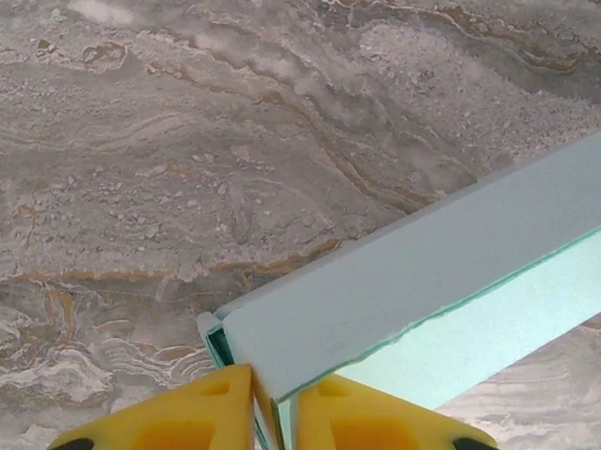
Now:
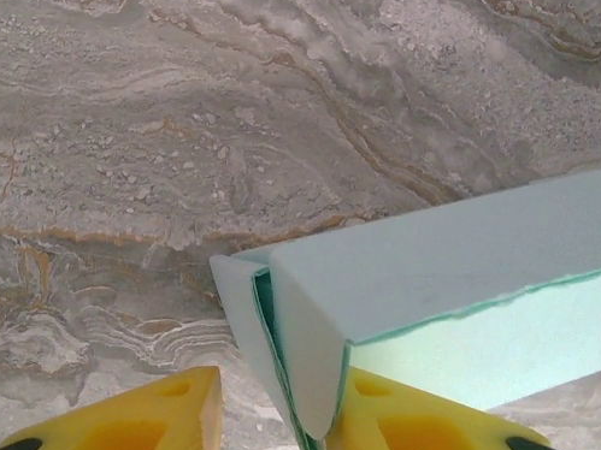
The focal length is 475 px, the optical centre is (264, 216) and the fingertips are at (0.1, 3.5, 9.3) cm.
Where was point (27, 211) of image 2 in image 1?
[49, 256]
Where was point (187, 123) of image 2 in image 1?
[188, 164]
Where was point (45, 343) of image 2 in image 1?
[73, 375]
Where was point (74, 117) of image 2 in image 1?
[85, 167]
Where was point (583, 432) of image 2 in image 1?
[581, 427]
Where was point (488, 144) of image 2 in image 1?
[470, 160]
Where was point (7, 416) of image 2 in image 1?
[44, 444]
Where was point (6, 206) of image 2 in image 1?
[31, 253]
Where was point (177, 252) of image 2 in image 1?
[187, 283]
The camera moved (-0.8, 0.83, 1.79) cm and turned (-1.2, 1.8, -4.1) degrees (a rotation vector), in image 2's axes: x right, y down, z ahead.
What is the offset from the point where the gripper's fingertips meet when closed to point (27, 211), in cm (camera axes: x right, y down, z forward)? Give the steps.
Same point in image 1: (49, 256)
Lens distortion: small
Corrected for the turn = (49, 256) rotated by (1.2, -1.8, 4.1) degrees = (29, 230)
Shift in y = 230 − 211 = 19 px
Pixels from centre = 230 − 216 = 14 px
Depth = (focal length × move down − pixels from centre × move ahead) / shift = (475 × 0.83 − 14 × 1.79) / 19 = (394.25 − 25.06) / 19 = 369.19 / 19 = 19.4 cm
Right of the camera = (x − centre x) × depth / focal length = (27 − 264) × 19.4 / 475 = -9.7 cm
Down from the camera = (y − centre y) × depth / focal length = (211 − 216) × 19.4 / 475 = -0.2 cm
From the fingertips = (right, down, depth) − fingertips = (-9.7, -0.2, 19.4) − (0.1, 3.5, 9.3) = (-9.8, -3.7, 10.1) cm
Would closing now pinch that exact spot? no
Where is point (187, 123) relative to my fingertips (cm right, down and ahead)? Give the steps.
Same point in image 1: (188, 164)
Lens distortion: small
Corrected for the turn = (188, 164) rotated by (1.2, -1.8, 4.1) degrees = (177, 148)
Shift in y = 148 − 123 = 25 px
Pixels from centre = 148 − 216 = -68 px
Depth = (focal length × move down − pixels from centre × move ahead) / shift = (475 × 0.83 − (-68) × 1.79) / 25 = (394.25 − (-121.72)) / 25 = 515.97 / 25 = 20.6 cm
Right of the camera = (x − centre x) × depth / focal length = (187 − 264) × 20.6 / 475 = -3.3 cm
Down from the camera = (y − centre y) × depth / focal length = (123 − 216) × 20.6 / 475 = -4.0 cm
From the fingertips = (right, down, depth) − fingertips = (-3.3, -4.0, 20.6) − (0.1, 3.5, 9.3) = (-3.4, -7.5, 11.3) cm
Would closing now pinch that exact spot? no
